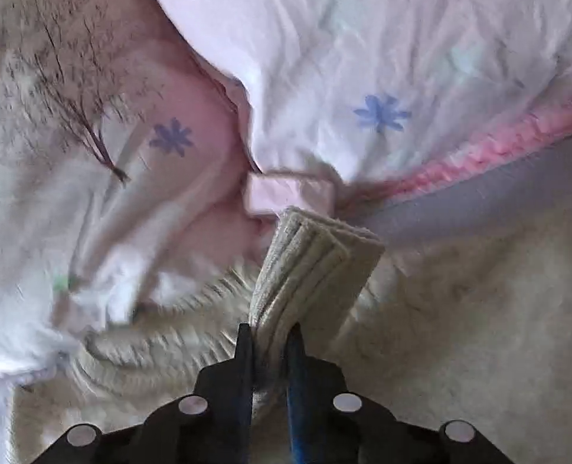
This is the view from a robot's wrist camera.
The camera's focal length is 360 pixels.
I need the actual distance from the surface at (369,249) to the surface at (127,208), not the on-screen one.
Around 15.4 centimeters.

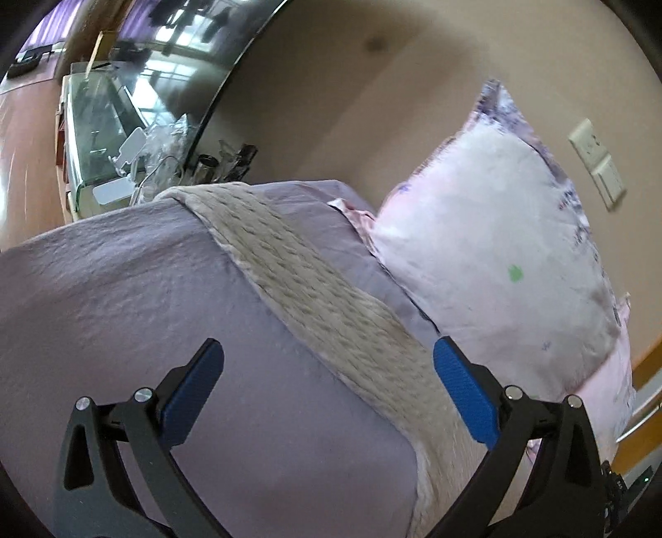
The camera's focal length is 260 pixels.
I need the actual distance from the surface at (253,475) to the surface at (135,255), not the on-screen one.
Around 14.5 centimeters.

